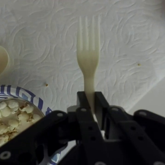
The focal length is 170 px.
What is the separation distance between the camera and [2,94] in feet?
0.677

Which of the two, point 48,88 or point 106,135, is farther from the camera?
point 48,88

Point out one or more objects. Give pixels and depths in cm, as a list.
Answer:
- pale cream fork (88, 57): 17.8 cm

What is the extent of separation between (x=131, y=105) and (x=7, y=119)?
18.2cm

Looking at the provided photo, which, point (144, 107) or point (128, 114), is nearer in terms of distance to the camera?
point (128, 114)

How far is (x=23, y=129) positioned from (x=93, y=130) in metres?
0.180

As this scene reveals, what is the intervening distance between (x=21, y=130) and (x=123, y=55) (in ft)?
0.593

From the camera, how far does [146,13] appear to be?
0.734ft

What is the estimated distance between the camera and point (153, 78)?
0.770 ft

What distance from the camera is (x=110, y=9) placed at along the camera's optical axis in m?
0.222

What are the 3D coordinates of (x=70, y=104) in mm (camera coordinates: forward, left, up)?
(241, 17, -32)

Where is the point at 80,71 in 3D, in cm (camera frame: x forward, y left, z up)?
(23.5, 0.4, 1.5)

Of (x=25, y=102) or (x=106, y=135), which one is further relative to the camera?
(x=25, y=102)

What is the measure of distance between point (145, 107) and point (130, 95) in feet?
0.089

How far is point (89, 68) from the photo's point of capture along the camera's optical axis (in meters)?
0.177

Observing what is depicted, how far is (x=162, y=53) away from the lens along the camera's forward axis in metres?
0.229

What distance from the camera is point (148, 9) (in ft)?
0.732

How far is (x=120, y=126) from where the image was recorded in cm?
10.6
